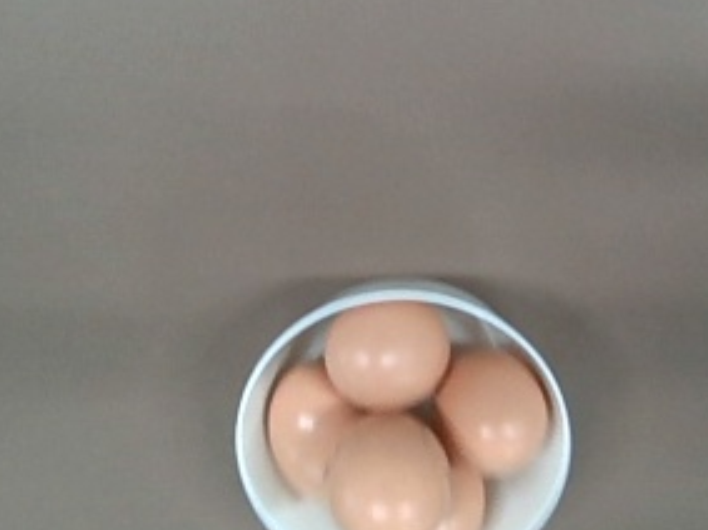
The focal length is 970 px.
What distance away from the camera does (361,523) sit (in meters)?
0.319

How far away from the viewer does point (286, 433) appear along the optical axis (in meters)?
0.353

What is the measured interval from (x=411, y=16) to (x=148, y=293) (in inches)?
5.76

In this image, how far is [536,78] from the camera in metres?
0.343

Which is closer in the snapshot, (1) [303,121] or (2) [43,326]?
(1) [303,121]

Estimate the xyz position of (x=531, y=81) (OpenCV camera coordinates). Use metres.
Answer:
(0.064, -0.066, 0.343)

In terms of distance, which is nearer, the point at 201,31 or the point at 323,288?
the point at 201,31

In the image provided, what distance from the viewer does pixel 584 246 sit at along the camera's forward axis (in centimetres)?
36.2

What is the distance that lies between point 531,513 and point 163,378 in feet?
0.501

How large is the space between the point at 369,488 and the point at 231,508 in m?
0.115

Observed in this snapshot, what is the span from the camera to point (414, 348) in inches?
12.99

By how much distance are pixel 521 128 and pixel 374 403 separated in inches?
4.42

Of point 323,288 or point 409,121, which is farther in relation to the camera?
point 323,288

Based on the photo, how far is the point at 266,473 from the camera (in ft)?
1.210

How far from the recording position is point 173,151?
14.25 inches

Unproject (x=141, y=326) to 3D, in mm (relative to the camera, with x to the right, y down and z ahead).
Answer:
(-82, 24, 387)

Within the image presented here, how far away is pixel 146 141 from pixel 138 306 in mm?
66

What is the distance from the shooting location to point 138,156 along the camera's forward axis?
364 millimetres

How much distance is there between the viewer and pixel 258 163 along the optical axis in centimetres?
36.1

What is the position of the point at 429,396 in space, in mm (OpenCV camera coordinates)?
(27, 46, 345)

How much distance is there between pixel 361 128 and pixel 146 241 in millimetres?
93
